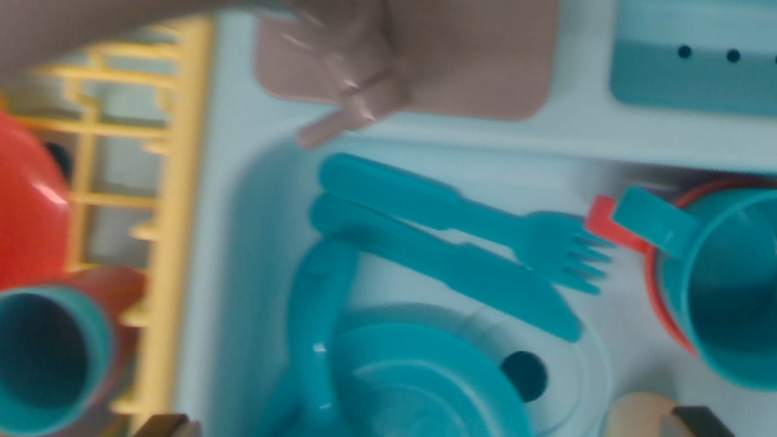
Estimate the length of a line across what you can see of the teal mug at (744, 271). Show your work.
Physical size ≈ 5.6 cm
Edge pixels: (743, 384), (745, 188)
Size in the image = sqrt((745 - 743)^2 + (384 - 188)^2) = 196 px
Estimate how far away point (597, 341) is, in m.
0.329
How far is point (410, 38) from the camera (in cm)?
24.9
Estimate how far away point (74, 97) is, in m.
0.309
